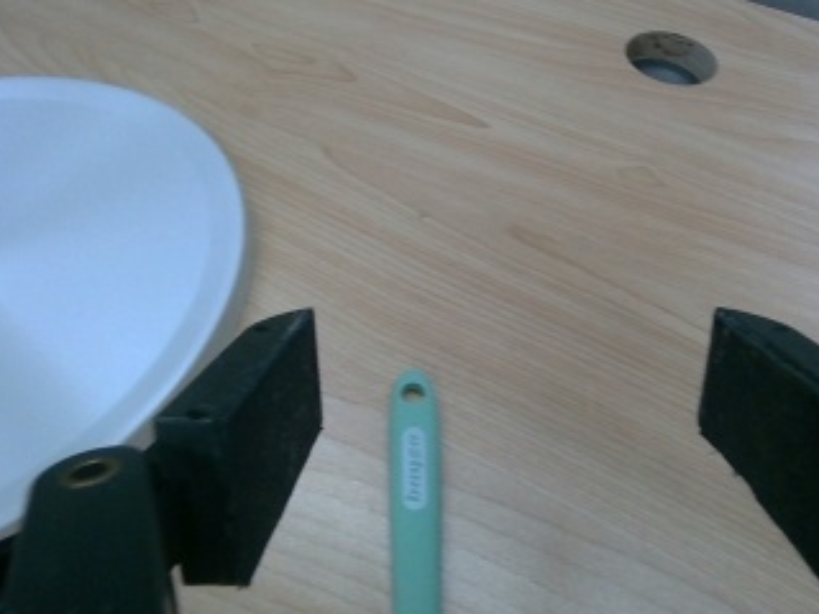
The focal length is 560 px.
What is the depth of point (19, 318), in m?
0.18
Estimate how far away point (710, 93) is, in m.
0.28
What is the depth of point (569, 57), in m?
0.29
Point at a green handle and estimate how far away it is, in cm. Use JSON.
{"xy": [415, 413], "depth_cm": 17.1}
